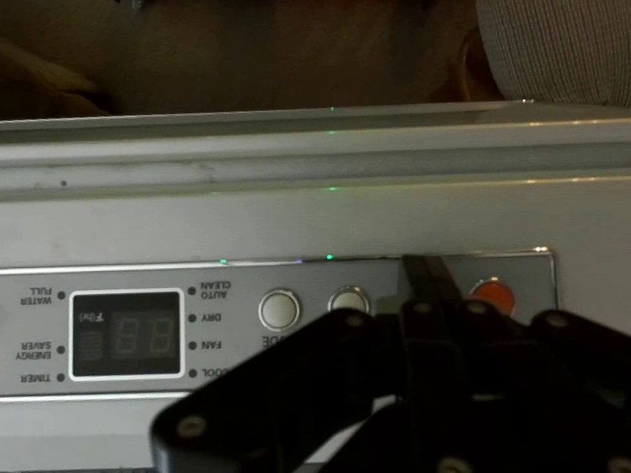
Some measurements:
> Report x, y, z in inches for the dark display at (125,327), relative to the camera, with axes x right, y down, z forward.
(-3.0, 1.3, 7.0)
